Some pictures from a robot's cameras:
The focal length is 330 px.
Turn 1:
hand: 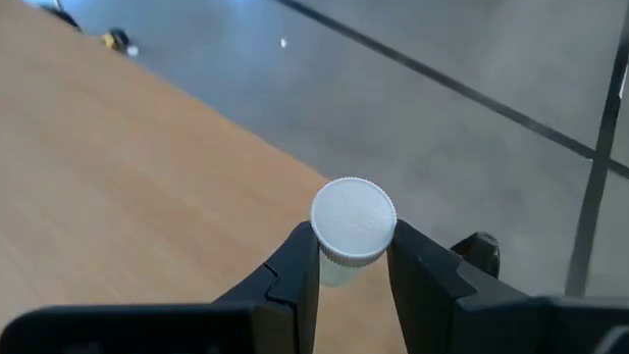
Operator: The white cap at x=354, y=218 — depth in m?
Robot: The white cap at x=354, y=218 sits 0.10 metres from the camera.
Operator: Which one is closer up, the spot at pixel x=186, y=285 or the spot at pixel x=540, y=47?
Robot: Between the spot at pixel x=186, y=285 and the spot at pixel x=540, y=47, the lens is nearest to the spot at pixel x=186, y=285.
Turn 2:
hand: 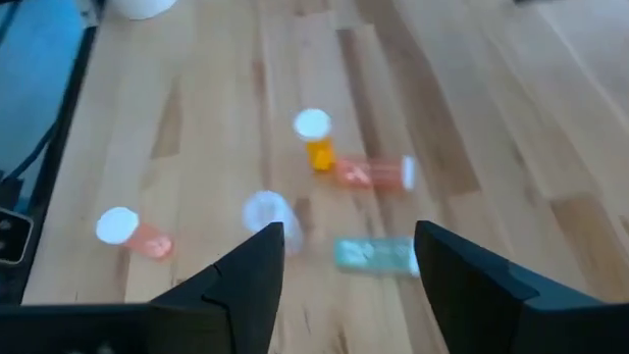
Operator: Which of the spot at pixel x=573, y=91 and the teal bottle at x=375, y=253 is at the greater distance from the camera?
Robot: Given the spot at pixel x=573, y=91 and the teal bottle at x=375, y=253, the farther one from the lens is the spot at pixel x=573, y=91.
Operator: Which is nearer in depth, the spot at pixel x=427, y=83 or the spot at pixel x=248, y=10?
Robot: Between the spot at pixel x=427, y=83 and the spot at pixel x=248, y=10, the one closer to the camera is the spot at pixel x=427, y=83.
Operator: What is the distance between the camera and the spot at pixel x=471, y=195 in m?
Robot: The spot at pixel x=471, y=195 lies at roughly 0.27 metres from the camera.
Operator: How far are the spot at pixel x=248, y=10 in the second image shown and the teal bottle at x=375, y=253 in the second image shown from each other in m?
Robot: The distance from the spot at pixel x=248, y=10 in the second image shown to the teal bottle at x=375, y=253 in the second image shown is 0.35 metres.
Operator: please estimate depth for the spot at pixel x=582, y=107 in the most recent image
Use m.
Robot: From the lens, the spot at pixel x=582, y=107 in the most recent image is about 0.29 metres away.
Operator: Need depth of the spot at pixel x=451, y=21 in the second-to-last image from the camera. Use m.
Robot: From where the picture was taken, the spot at pixel x=451, y=21 in the second-to-last image is about 1.77 metres away.
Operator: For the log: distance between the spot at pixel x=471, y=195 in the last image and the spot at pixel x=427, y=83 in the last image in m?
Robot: The vector from the spot at pixel x=471, y=195 in the last image to the spot at pixel x=427, y=83 in the last image has a length of 0.13 metres.
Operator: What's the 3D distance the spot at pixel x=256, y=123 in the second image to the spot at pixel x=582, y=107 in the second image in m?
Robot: The actual distance between the spot at pixel x=256, y=123 in the second image and the spot at pixel x=582, y=107 in the second image is close to 0.30 metres.
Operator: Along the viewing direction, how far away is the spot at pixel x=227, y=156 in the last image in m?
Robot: The spot at pixel x=227, y=156 in the last image has a depth from the camera of 0.32 metres.
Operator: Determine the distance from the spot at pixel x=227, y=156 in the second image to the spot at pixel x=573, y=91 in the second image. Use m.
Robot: Measured point to point, the spot at pixel x=227, y=156 in the second image and the spot at pixel x=573, y=91 in the second image are 0.33 metres apart.
